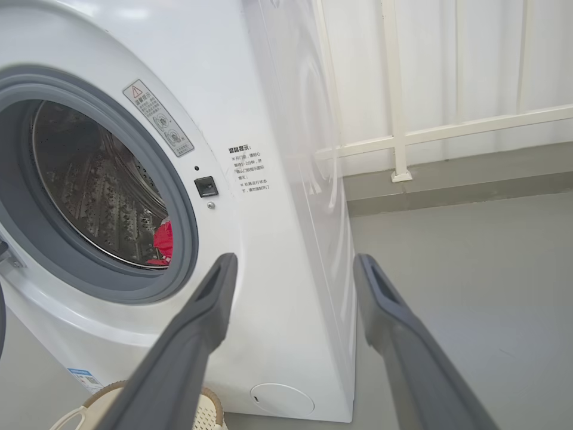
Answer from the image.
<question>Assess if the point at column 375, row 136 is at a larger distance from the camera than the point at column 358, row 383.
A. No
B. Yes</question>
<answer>B</answer>
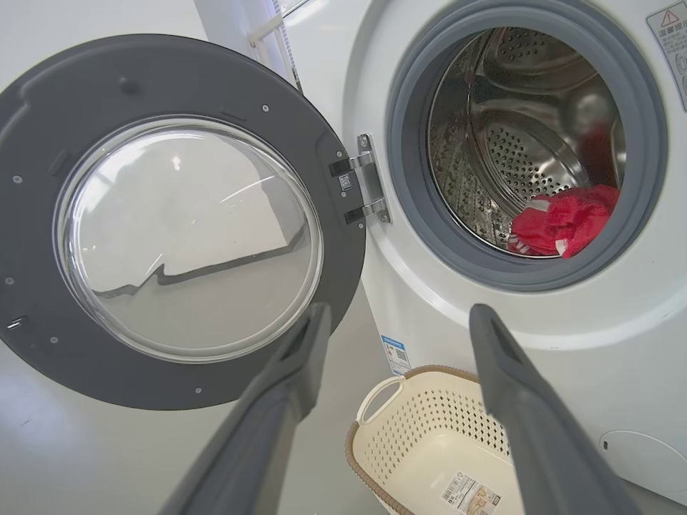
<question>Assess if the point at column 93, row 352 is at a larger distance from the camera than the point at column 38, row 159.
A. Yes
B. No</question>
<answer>A</answer>
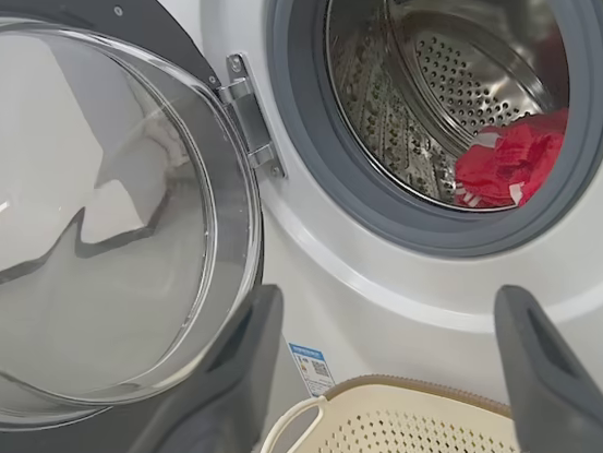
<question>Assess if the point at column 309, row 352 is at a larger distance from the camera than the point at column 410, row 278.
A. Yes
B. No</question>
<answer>A</answer>
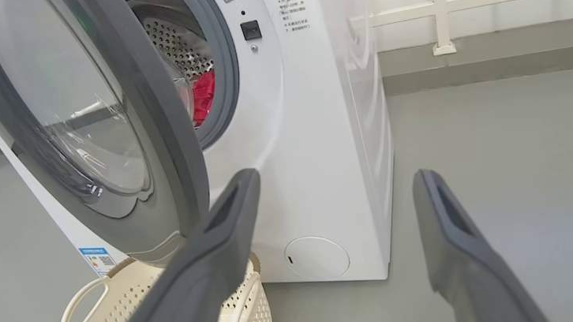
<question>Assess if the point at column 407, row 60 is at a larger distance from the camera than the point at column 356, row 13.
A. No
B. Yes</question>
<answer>B</answer>
